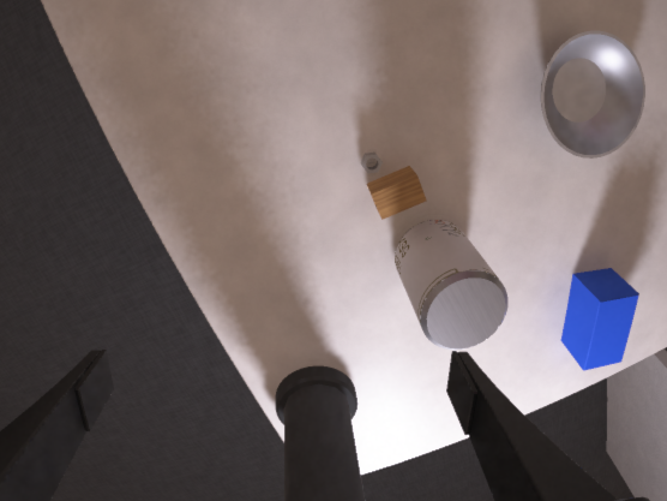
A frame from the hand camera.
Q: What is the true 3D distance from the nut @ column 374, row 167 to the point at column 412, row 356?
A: 22 centimeters.
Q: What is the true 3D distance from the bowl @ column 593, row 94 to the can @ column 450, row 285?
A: 24 centimeters.
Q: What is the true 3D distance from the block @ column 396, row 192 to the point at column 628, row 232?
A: 28 centimeters.
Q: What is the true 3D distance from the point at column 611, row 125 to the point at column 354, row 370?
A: 36 centimeters.
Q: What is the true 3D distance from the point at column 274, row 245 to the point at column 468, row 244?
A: 18 centimeters.
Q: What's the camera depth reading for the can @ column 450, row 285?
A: 38 centimeters.
